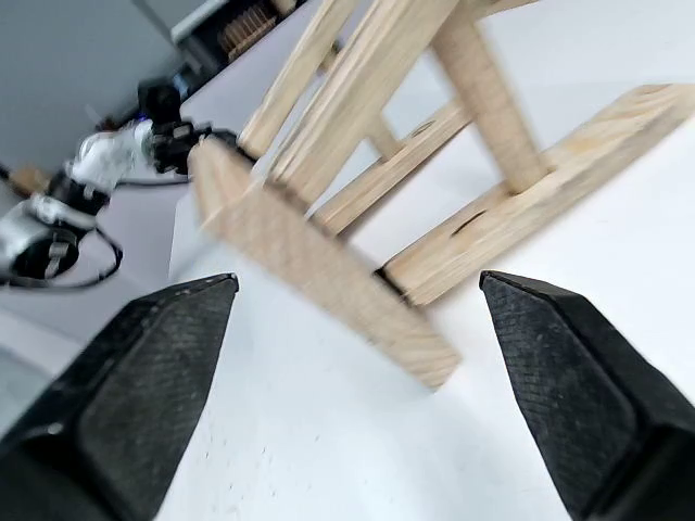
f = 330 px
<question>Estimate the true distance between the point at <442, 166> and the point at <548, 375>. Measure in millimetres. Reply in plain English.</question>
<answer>The point at <442, 166> and the point at <548, 375> are 282 millimetres apart.</answer>
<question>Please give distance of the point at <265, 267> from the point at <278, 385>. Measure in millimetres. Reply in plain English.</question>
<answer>As the crow flies, the point at <265, 267> to the point at <278, 385> is 157 millimetres.</answer>
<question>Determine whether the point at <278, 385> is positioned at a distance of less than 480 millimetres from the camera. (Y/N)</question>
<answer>Y.</answer>
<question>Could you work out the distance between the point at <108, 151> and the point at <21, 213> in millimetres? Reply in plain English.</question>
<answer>distance from the point at <108, 151> to the point at <21, 213> is roughly 121 millimetres</answer>
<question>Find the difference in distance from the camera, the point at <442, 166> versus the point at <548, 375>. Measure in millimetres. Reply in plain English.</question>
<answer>Taking the point at <548, 375> as the reference, the point at <442, 166> is farther away by 250 millimetres.</answer>
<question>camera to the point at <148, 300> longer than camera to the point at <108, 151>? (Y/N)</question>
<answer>N.</answer>
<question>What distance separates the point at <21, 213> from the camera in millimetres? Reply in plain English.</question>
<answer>The point at <21, 213> lies at roughly 383 millimetres from the camera.</answer>
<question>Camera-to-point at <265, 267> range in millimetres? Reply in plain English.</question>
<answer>From where the picture was taken, the point at <265, 267> is about 124 millimetres away.</answer>
